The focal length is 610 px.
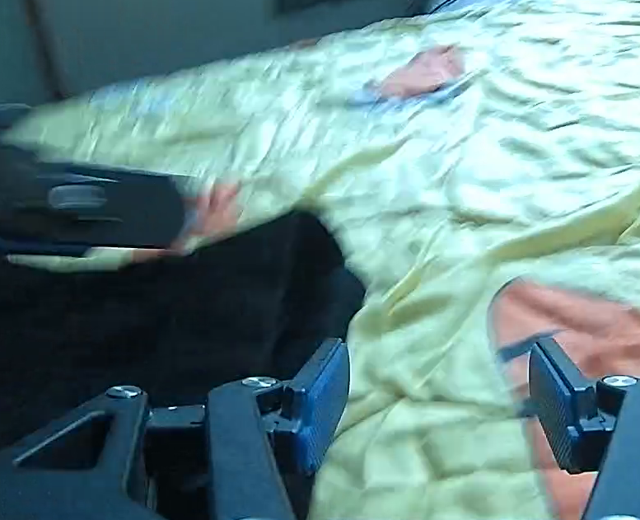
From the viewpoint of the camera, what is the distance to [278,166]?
415 mm

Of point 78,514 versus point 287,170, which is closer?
point 78,514

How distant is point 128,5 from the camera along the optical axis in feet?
5.198

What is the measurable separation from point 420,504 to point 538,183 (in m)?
0.208

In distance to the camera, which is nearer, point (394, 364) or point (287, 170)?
point (394, 364)

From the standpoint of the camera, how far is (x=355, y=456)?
0.209 m

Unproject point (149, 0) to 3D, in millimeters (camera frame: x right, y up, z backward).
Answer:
(-506, 701, -1563)

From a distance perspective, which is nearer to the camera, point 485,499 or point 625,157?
point 485,499

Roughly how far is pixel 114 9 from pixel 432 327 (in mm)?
1664

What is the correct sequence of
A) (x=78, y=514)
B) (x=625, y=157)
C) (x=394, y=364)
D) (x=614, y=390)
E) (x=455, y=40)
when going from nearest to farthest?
1. (x=78, y=514)
2. (x=614, y=390)
3. (x=394, y=364)
4. (x=625, y=157)
5. (x=455, y=40)

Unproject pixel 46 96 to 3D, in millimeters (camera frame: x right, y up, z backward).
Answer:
(-899, 489, -1780)

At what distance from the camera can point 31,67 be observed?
1.735 m

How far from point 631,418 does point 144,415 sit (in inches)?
2.80

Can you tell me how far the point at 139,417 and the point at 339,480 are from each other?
129 mm

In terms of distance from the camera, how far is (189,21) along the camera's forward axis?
1.565 m

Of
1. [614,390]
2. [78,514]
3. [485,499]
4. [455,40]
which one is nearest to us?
[78,514]

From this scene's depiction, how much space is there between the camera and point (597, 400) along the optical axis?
8.9 cm

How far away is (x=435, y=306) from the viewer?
26.8cm

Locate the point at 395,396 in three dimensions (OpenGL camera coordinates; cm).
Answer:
(2.8, -5.2, -22.9)

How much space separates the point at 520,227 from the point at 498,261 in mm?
30

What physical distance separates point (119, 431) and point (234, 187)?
333 millimetres

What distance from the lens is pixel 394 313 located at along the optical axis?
27.0 centimetres

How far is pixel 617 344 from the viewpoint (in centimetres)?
18.9
